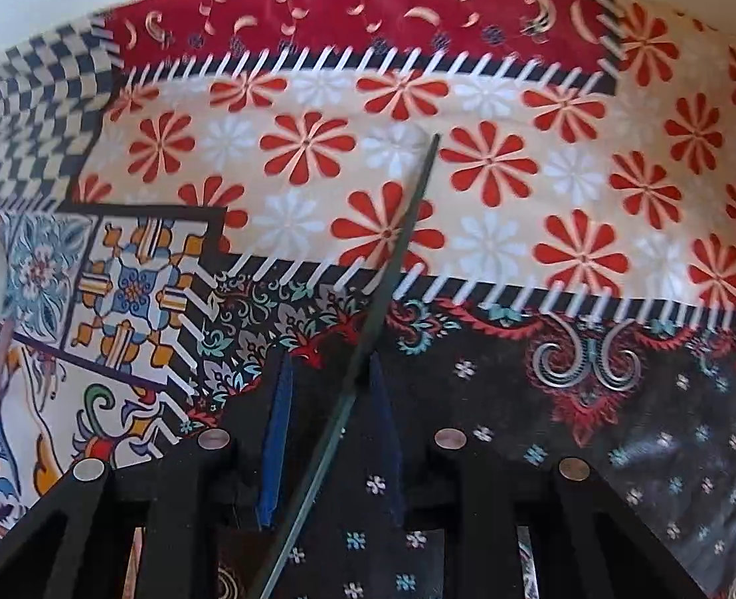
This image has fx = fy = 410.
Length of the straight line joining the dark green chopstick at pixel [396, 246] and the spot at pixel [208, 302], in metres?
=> 0.070
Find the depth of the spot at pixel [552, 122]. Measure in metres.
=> 0.152
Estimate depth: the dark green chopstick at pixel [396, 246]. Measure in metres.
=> 0.142
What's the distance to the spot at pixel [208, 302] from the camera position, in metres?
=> 0.141
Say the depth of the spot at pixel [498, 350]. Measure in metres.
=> 0.130
